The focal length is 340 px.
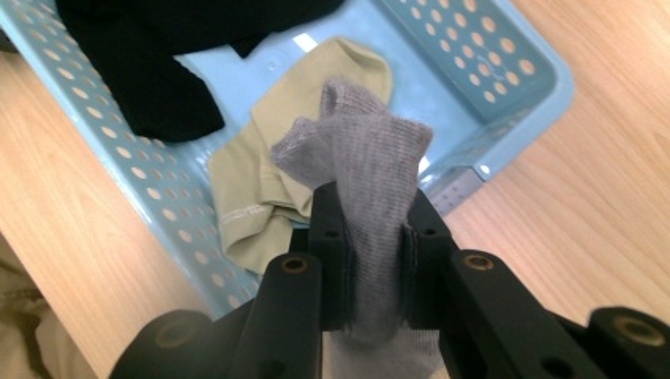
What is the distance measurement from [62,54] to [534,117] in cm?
27.3

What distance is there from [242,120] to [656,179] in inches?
11.56

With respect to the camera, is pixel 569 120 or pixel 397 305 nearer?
pixel 397 305

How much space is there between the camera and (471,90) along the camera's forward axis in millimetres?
234

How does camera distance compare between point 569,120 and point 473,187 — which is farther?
point 569,120

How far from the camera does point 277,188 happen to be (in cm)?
23.5

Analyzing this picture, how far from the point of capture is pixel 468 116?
24.5cm

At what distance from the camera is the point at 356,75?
9.71 inches

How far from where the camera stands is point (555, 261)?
0.780 feet

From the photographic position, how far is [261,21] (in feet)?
0.832

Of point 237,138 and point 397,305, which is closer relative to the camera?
point 397,305

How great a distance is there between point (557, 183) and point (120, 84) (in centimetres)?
30.9

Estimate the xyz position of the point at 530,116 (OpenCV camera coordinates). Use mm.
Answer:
(93, -35, 162)

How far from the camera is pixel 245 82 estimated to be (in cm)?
25.9

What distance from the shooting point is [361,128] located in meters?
0.088

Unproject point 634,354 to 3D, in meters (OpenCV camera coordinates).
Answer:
(0.042, 0.023, 0.048)

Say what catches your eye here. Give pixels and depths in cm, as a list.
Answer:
- grey sock (367, 169): 8.7 cm

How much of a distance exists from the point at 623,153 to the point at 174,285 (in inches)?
13.25
